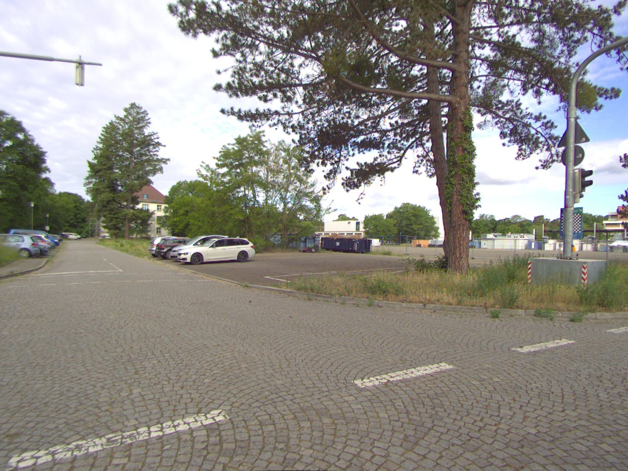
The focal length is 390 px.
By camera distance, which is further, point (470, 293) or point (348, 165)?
point (348, 165)

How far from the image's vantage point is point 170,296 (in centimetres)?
925

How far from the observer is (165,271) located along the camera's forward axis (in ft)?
52.7

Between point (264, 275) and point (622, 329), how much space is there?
34.8 feet

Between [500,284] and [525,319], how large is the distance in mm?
1107

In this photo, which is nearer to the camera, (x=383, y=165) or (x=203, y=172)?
(x=383, y=165)

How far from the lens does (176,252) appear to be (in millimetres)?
21493

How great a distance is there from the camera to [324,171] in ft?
62.9

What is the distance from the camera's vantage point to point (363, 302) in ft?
31.1

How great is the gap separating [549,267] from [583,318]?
8.74 feet

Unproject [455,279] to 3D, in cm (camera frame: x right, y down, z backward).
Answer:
(400, 119, -1114)

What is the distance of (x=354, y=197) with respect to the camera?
65.3ft

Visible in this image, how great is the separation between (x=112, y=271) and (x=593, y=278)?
619 inches

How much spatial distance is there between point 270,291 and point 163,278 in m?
4.38

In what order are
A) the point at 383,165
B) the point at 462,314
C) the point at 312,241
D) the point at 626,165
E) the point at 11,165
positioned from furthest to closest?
1. the point at 11,165
2. the point at 626,165
3. the point at 312,241
4. the point at 383,165
5. the point at 462,314

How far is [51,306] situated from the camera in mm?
7769

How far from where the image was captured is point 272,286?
11.3 m

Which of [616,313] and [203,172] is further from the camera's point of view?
[203,172]

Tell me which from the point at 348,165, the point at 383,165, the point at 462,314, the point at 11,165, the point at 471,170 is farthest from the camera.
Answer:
the point at 11,165

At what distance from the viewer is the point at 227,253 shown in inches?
883

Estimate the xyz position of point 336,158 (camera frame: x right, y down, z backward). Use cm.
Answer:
(106, -350, -1836)

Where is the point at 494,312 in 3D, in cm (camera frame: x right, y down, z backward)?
(386, 158, -844)

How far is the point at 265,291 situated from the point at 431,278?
469 cm
